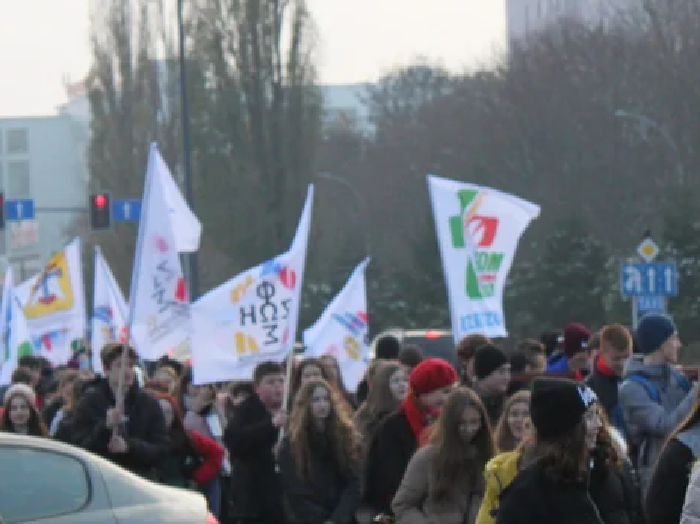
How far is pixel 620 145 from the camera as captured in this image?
202 feet

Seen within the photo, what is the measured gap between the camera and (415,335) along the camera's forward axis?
118 feet

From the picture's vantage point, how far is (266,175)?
202 ft

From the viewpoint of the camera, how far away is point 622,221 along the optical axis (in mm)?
61146

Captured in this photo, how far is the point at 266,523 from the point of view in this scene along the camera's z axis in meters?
13.9

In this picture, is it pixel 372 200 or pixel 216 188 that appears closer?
pixel 216 188

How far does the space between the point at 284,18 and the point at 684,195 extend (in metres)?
17.9

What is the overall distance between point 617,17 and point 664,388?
5790 cm

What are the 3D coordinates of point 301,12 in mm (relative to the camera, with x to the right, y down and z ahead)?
(-1317, -6790, 61214)

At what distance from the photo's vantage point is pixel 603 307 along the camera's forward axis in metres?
49.4

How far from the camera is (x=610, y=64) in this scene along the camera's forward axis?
63.8 m

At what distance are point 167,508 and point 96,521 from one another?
59 centimetres

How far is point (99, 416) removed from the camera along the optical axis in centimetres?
1580

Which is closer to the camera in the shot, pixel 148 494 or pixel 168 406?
pixel 148 494

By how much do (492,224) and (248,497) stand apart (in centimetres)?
559

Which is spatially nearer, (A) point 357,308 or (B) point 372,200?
(A) point 357,308

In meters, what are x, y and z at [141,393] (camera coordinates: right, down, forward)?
(-1.44, 0.91, 15.52)

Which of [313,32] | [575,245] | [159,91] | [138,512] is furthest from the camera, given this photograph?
[159,91]

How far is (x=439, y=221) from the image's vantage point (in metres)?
18.5

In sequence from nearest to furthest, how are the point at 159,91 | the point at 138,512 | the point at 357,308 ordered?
the point at 138,512
the point at 357,308
the point at 159,91

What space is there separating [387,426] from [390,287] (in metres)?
46.8

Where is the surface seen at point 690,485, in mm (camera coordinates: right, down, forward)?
(1117, 735, 7367)

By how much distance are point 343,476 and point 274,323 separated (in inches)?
192
